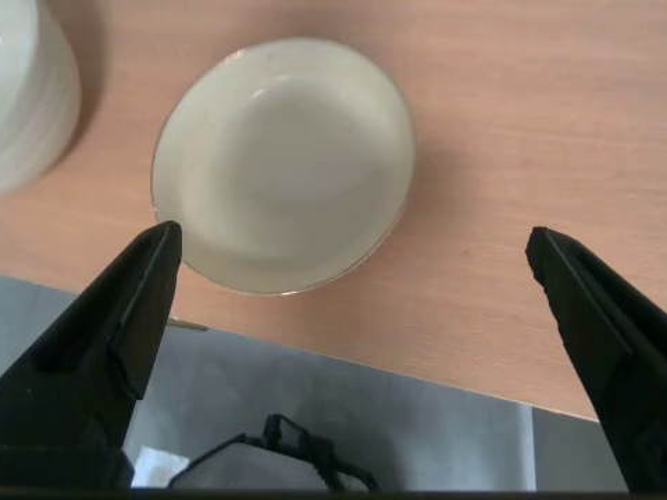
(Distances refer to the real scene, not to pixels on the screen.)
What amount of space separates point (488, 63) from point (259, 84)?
0.132m

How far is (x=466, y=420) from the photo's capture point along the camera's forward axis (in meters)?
0.909

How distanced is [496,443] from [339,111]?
2.739 feet

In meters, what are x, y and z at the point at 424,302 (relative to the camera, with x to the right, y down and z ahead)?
(0.044, 0.025, 0.222)

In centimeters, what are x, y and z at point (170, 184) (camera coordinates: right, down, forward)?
(-9.2, -3.7, 25.6)

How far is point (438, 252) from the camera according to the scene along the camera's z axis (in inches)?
8.96

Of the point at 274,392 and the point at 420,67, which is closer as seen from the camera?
the point at 420,67

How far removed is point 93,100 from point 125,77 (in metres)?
0.026

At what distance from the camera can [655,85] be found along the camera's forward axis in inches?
9.29

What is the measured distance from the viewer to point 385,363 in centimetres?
22.0

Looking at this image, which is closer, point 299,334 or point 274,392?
point 299,334

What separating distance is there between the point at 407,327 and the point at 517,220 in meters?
0.076

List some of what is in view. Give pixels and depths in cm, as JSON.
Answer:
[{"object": "shallow bowl", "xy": [285, 164], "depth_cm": 25.5}]

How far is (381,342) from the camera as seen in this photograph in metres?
0.222

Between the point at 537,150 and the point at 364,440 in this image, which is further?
the point at 364,440

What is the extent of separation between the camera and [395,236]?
23.3 centimetres

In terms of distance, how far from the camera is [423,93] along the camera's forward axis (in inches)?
10.05

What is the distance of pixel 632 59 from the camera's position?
242 millimetres
